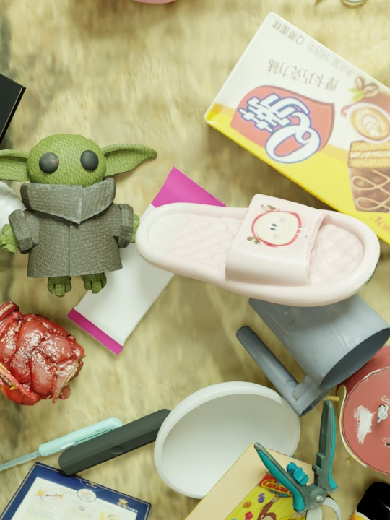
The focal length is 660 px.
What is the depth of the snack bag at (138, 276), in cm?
67.8
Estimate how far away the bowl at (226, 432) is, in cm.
67.1
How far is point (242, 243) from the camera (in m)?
0.56
